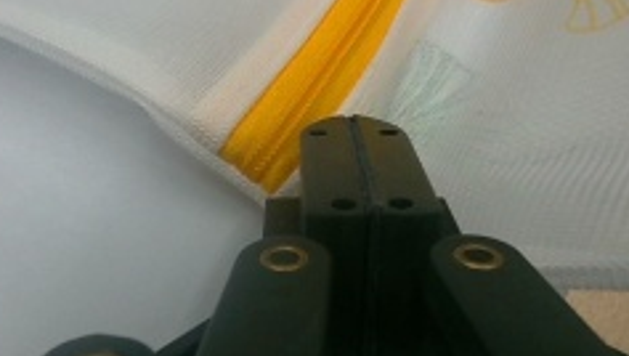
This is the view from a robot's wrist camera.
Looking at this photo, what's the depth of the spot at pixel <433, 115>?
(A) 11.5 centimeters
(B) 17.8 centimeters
A
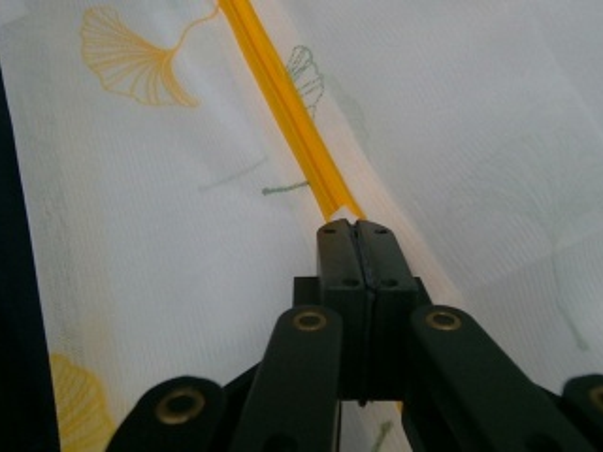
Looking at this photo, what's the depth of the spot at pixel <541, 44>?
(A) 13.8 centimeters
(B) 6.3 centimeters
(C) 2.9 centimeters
A
